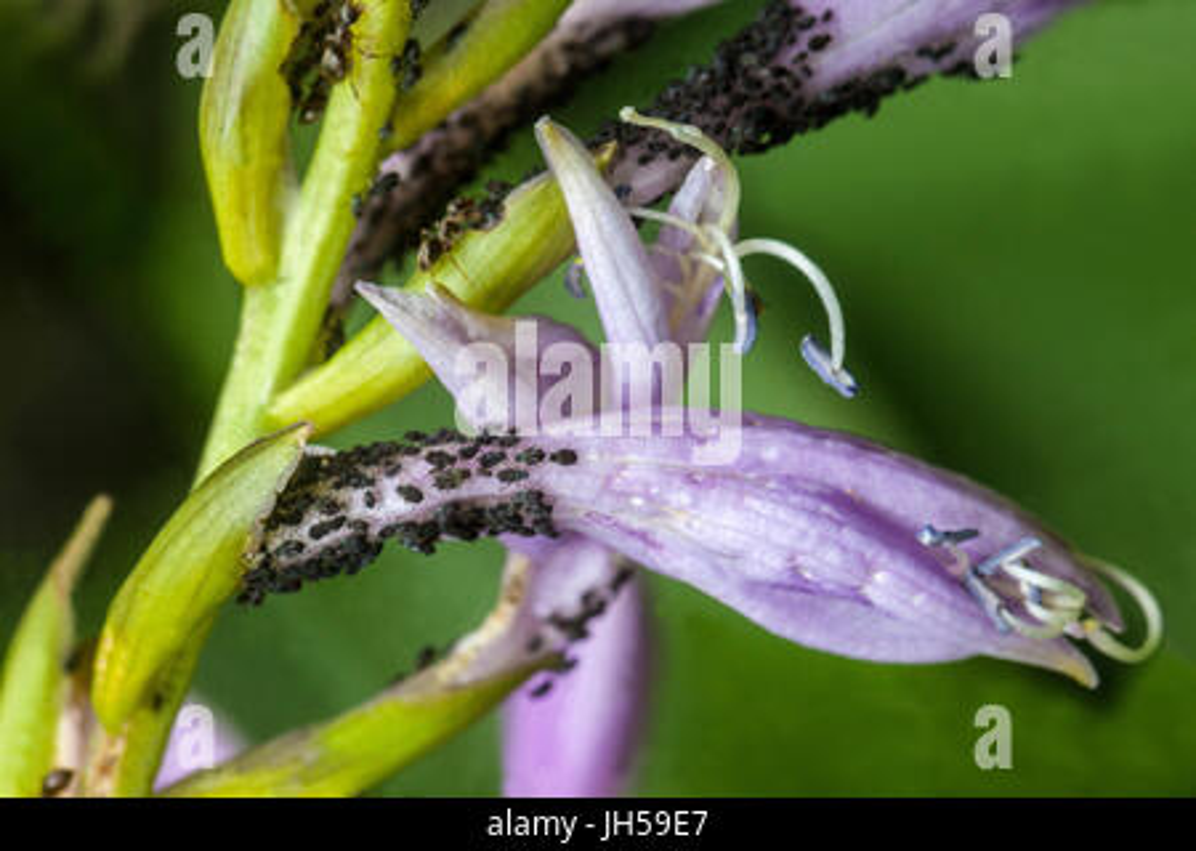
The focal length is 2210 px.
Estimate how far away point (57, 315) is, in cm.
17.0
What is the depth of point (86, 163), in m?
0.171
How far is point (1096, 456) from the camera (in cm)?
17.1
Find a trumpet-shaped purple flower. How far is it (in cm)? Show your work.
Location: (684, 506)
Edge pixels: (309, 458), (1154, 610)
Span in the image = √((1154 - 309)² + (610 - 458)²) = 859 px
Real span ≈ 4.9 cm
Depth = focal length × real span / span in the image = 2210 × 4.9 / 859 = 12.6 cm
